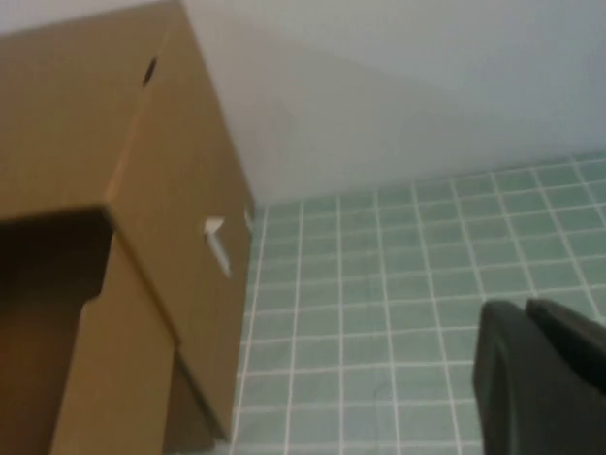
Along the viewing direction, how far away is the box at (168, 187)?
Around 46.4 cm
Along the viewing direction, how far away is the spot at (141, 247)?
Around 39.4 cm
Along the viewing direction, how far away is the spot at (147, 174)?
Around 42.6 cm
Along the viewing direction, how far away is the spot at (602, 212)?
Around 65.1 cm
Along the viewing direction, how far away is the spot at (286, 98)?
Around 68.7 cm
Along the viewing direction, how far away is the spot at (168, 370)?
Around 42.1 cm
